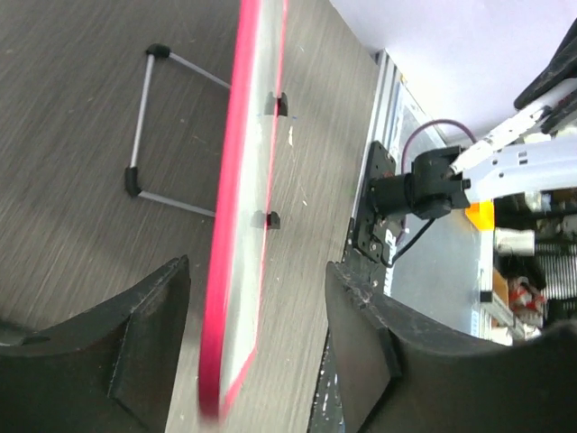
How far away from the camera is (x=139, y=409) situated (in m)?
0.085

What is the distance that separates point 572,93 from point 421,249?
0.570 m

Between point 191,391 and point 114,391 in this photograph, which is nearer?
point 114,391

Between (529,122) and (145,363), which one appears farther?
(529,122)

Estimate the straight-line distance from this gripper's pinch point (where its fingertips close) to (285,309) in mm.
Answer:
320

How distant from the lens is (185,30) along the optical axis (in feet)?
1.336

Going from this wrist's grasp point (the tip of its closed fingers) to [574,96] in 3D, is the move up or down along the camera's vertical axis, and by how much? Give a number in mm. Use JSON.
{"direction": "up", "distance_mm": 75}

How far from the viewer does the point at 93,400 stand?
0.062 metres

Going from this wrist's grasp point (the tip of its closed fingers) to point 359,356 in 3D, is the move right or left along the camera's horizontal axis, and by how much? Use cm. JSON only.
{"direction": "right", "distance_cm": 3.0}

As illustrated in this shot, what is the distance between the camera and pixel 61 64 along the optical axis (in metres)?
0.306

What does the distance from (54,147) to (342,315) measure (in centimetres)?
28.0

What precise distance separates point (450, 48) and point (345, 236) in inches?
16.85

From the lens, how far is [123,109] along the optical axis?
0.342m

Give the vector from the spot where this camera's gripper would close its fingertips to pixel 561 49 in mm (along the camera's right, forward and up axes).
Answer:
(149, 55, 103)

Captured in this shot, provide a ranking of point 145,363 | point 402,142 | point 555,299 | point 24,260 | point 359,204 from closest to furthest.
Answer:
point 145,363 < point 24,260 < point 359,204 < point 402,142 < point 555,299

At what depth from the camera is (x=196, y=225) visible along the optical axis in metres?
0.382

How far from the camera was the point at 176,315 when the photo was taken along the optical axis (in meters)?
0.121

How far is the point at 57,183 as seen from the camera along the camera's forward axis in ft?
0.954

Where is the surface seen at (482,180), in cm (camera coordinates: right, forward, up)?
(23.9, 49.7, 4.4)

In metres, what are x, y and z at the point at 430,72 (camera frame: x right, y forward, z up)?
(0.277, 0.783, 0.282)

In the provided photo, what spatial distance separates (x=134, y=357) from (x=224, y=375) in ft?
0.103

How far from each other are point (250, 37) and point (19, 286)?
0.254 metres

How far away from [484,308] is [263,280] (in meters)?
0.709

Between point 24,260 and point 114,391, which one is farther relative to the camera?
point 24,260

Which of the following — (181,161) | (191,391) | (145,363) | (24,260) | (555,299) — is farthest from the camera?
(555,299)

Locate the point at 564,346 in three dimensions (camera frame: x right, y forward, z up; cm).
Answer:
(2.5, 3.7, -1.2)

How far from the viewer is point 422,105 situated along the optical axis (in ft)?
2.805
